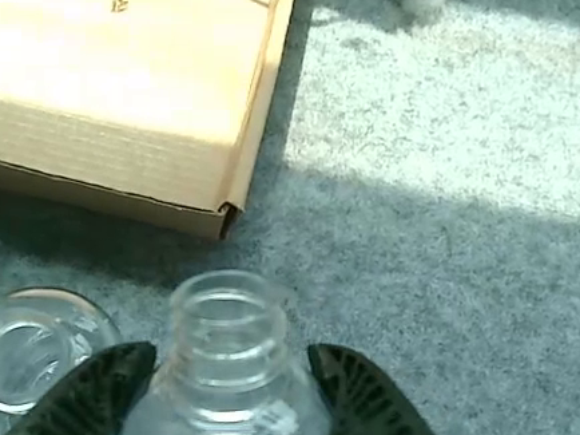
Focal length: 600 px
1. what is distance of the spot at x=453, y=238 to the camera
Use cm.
Roughly 25.3 centimeters from the viewpoint.
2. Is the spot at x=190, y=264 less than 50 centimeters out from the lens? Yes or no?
Yes
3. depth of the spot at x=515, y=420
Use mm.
234 millimeters, roughly.
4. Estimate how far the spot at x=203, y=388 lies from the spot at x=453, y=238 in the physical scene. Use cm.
16.9 centimeters
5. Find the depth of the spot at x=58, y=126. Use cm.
That's 23.6 centimeters.
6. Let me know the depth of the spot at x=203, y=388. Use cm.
I'd say 10.7 centimeters.
